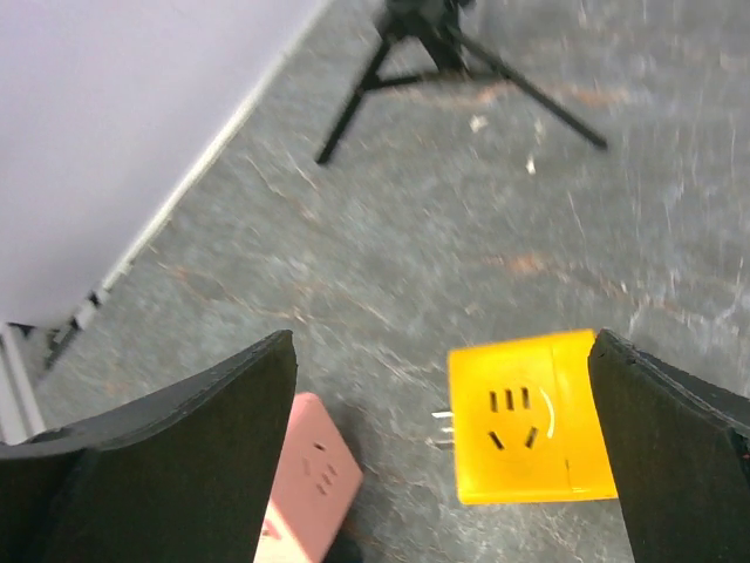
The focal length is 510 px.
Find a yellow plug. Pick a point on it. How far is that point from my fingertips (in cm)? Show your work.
Where the fingertips would meet: at (442, 340), depth ≈ 15.0 cm
Yellow plug: at (531, 454), depth ≈ 18.2 cm
Forward = object depth − fingertip depth = 18.2 − 15.0 = 3.2 cm
Right of the fingertips ≈ 3.2 cm
Down from the fingertips ≈ 4.5 cm
Straight-line distance = √(forward² + right² + down²) = √(3.2² + 3.2² + 4.5²) = 6.4 cm
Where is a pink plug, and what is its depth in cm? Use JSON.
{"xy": [320, 475], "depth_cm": 23.8}
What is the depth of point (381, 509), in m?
0.262
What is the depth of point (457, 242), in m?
0.286
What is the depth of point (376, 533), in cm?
26.0
